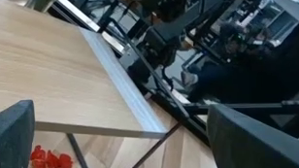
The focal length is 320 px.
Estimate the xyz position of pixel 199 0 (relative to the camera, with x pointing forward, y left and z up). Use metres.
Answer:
(0.753, -0.114, 0.196)

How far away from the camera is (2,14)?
0.33 metres

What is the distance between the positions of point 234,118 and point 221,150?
0.01 metres

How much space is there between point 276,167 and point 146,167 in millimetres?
525

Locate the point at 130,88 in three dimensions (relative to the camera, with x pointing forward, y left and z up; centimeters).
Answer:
(41.4, 2.6, -0.6)

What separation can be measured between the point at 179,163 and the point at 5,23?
1.574ft

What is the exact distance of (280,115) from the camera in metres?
0.85

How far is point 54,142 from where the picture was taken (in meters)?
0.47

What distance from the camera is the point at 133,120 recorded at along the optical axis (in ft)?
1.17

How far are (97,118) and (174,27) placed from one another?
497 millimetres

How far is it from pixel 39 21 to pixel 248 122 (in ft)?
1.11

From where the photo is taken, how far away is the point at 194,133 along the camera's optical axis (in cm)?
85.7

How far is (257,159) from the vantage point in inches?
3.39

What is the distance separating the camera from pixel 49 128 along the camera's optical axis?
261 millimetres

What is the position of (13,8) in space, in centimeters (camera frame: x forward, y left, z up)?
(35.8, 16.6, 9.2)

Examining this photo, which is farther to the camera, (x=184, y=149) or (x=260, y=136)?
(x=184, y=149)

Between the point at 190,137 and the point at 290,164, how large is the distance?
2.478ft

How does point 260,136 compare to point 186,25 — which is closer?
point 260,136

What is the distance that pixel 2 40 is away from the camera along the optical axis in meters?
0.29

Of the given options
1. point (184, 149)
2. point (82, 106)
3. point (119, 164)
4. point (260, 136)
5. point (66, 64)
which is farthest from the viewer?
point (184, 149)

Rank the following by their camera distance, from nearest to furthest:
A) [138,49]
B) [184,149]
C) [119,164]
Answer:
[119,164] < [184,149] < [138,49]

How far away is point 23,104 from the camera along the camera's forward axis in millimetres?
97
